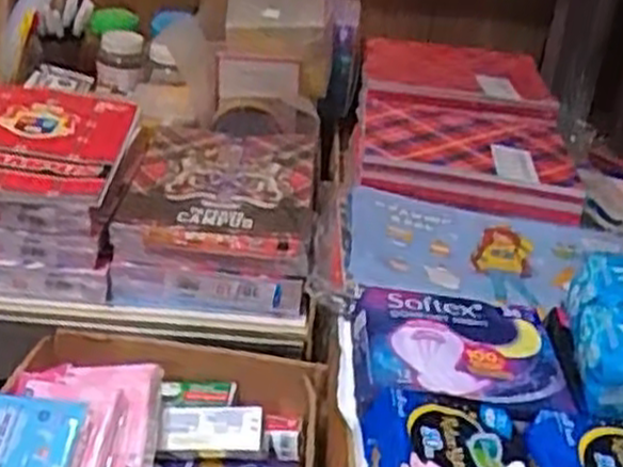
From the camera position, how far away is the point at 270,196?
86.1 cm

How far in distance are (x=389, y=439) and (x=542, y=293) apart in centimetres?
33.7

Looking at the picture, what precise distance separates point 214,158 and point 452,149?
11.25 inches

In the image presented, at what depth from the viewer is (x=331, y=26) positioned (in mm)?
1216

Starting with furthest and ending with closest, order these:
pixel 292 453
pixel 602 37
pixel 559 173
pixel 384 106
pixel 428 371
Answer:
pixel 602 37 > pixel 384 106 > pixel 559 173 > pixel 292 453 > pixel 428 371

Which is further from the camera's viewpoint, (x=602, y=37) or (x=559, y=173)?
(x=602, y=37)

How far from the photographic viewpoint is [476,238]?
909mm

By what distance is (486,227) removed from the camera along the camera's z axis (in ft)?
3.077

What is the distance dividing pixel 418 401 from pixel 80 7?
2.813ft

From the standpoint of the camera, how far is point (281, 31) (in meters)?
1.072

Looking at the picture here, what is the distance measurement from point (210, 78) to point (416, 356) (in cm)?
55.7

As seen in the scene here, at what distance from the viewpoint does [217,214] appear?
806 millimetres

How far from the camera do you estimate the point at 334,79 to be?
123.0 cm

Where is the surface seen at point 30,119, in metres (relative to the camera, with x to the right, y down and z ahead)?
(-0.285, -0.115, 0.862)

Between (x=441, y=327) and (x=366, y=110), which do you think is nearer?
(x=441, y=327)

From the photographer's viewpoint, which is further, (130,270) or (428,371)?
(130,270)

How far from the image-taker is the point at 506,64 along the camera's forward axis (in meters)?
1.284

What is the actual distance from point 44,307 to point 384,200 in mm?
375

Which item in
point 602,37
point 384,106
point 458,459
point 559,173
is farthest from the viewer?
point 602,37

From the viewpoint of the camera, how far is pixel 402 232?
0.893 meters

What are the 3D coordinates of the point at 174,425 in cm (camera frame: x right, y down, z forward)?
(-11.4, 16.0, 70.3)

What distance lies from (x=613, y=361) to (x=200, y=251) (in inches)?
14.44

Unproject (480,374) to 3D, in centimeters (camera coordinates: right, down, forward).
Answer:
(12.6, 10.6, 63.2)
